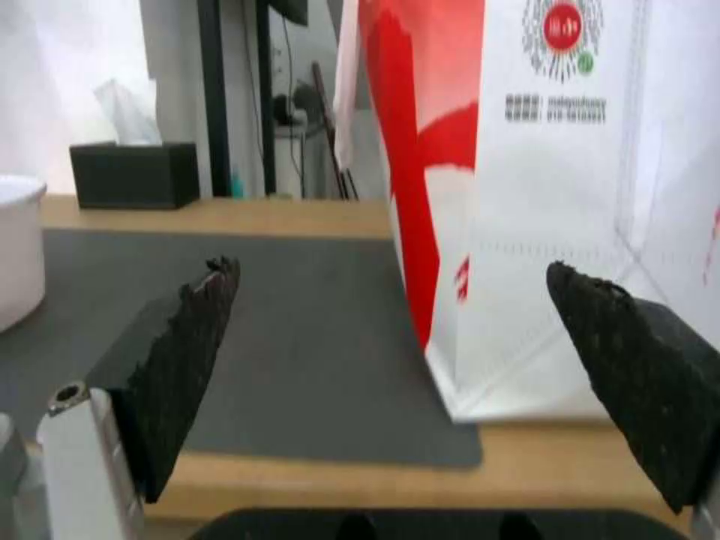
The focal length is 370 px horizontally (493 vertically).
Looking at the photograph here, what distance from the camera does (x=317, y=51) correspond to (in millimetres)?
2716

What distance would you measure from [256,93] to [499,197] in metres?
1.373

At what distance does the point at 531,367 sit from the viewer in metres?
0.246

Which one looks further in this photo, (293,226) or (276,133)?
(276,133)

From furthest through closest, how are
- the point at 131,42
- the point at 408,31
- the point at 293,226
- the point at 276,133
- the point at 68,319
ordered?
1. the point at 276,133
2. the point at 131,42
3. the point at 293,226
4. the point at 68,319
5. the point at 408,31

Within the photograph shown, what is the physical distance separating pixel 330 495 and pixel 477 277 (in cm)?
14.0

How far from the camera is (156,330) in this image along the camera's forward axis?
8.6 centimetres

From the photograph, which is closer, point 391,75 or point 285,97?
point 391,75

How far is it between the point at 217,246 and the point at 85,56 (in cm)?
55.3

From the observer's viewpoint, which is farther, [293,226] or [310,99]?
[310,99]

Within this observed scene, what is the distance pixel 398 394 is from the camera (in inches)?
11.56

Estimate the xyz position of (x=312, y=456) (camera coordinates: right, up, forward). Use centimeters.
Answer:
(-3.3, -9.2, 24.6)

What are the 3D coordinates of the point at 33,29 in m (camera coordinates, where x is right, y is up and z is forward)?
(-0.711, 0.396, 0.786)

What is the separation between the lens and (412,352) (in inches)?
13.41

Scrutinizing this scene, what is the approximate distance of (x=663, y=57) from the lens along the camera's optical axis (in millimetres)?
201

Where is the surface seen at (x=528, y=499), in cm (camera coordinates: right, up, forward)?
(10.1, -10.3, 22.2)

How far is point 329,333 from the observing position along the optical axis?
371 millimetres

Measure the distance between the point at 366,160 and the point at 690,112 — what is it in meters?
2.869

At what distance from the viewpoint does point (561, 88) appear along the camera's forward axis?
209mm

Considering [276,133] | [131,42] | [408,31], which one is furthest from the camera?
[276,133]

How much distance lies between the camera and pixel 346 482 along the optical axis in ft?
0.757
